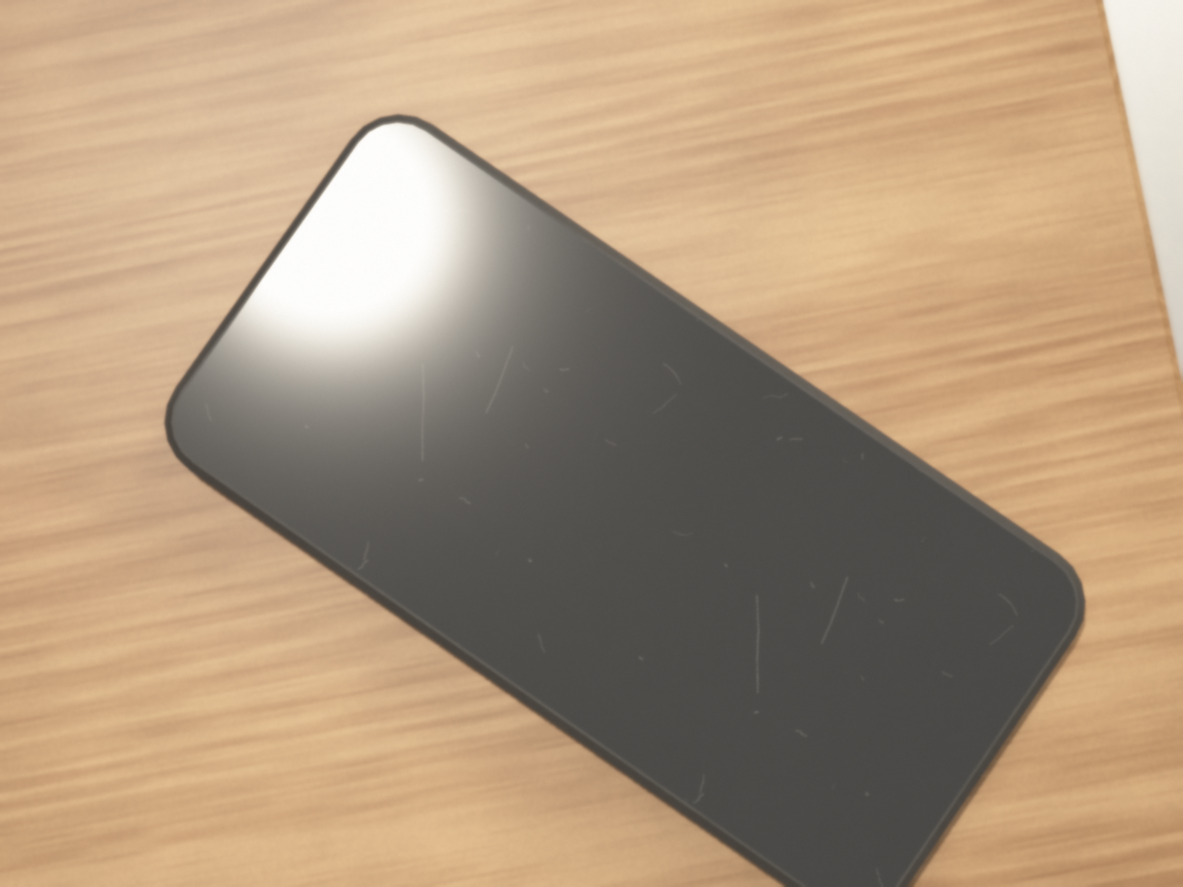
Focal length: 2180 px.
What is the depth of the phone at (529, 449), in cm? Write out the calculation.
Actual size ≈ 14.9 cm
Edge pixels: (261, 266), (988, 764)
Apparent size = sqrt((988 - 261)^2 + (764 - 266)^2) = 881 px
Depth = focal length * actual size / apparent size = 2180 * 14.9 / 881 = 36.9 cm
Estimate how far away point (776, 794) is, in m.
0.367
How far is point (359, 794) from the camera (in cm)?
37.5
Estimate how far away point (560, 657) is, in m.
0.368
